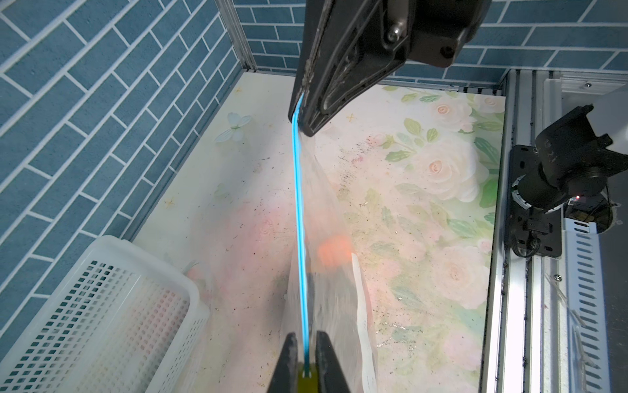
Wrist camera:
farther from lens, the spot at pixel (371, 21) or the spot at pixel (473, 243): the spot at pixel (473, 243)
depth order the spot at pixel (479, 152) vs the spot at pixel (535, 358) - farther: the spot at pixel (479, 152)
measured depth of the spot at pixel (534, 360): 31 cm
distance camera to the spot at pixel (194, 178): 56 cm
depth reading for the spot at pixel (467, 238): 39 cm
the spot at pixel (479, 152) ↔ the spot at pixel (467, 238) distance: 18 cm
